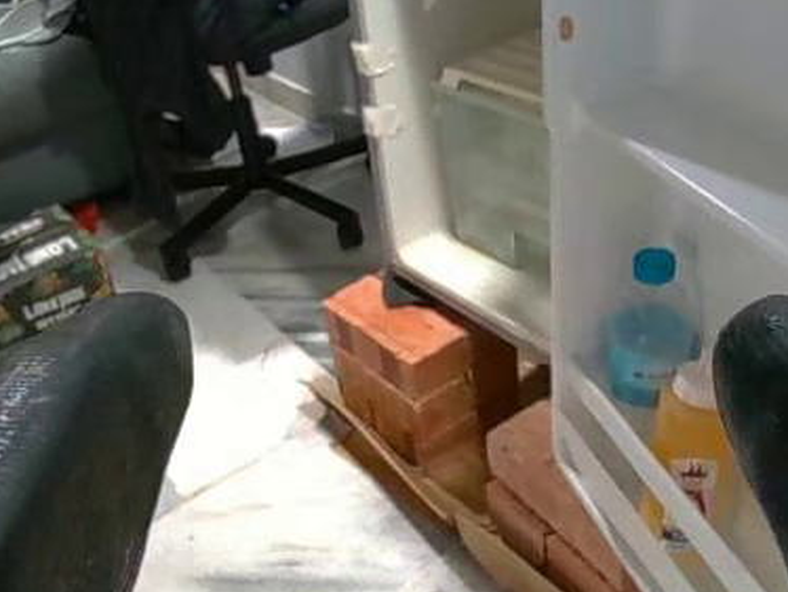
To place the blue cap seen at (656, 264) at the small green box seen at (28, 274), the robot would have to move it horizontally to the left in the image.
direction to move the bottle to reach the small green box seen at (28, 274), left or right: left
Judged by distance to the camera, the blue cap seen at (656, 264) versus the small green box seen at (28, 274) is closer.
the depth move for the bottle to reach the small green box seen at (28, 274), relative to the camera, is farther
